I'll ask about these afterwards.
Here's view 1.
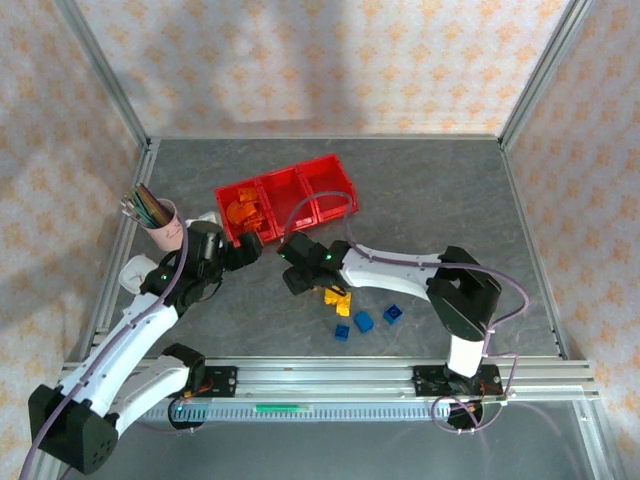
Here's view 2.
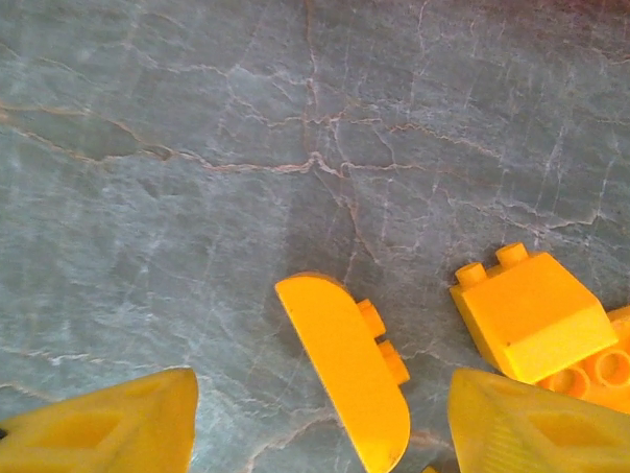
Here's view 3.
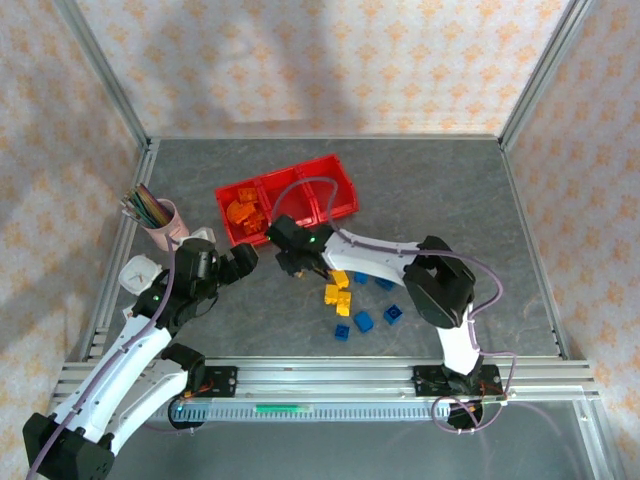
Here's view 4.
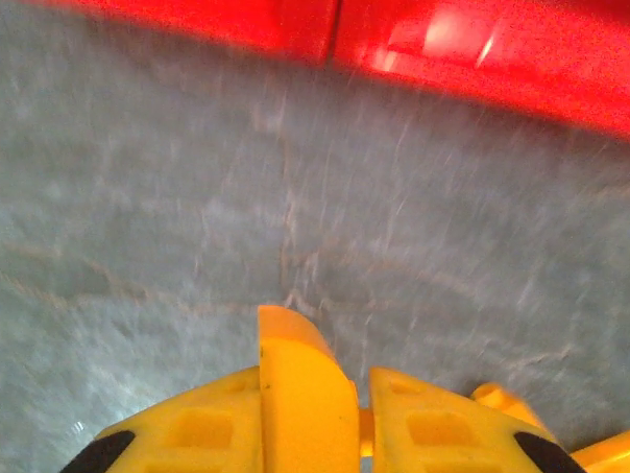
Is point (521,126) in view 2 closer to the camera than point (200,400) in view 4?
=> no
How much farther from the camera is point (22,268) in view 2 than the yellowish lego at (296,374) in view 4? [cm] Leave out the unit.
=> 7.6
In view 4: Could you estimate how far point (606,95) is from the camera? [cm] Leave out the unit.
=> 12.2
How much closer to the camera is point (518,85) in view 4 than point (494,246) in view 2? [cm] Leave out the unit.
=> 2.5
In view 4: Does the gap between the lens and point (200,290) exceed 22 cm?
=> no
